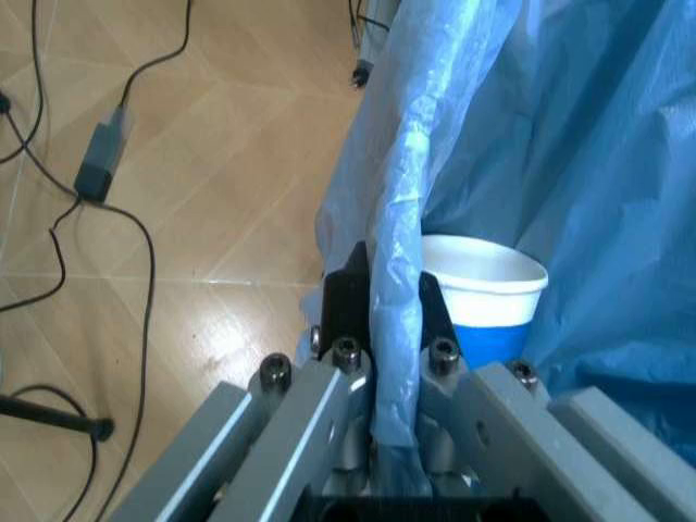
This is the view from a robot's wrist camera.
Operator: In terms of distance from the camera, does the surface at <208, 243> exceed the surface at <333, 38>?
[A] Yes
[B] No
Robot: B
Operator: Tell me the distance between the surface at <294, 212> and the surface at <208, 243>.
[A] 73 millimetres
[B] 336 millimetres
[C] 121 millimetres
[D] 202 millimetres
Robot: D
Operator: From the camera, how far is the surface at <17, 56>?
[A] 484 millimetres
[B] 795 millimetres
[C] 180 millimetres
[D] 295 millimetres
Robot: B
